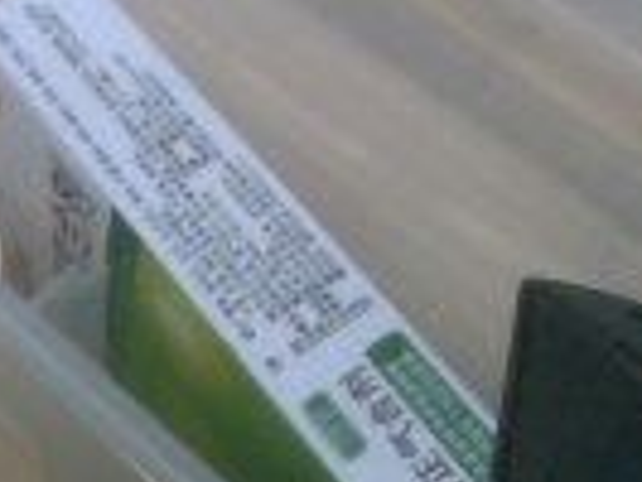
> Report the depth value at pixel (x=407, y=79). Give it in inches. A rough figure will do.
~13 in.
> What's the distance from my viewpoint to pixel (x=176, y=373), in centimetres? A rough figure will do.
~19 cm.
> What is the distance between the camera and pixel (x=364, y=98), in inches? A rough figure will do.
~13 in.
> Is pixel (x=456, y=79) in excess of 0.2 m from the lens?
Yep.
